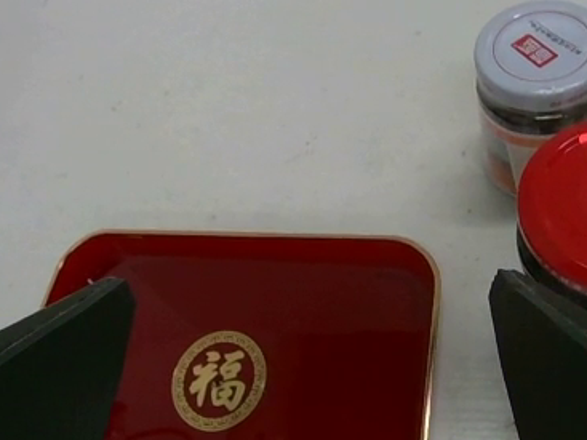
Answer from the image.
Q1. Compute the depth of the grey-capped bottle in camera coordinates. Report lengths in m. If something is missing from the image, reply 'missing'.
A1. 0.276

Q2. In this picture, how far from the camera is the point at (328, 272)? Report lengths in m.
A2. 0.362

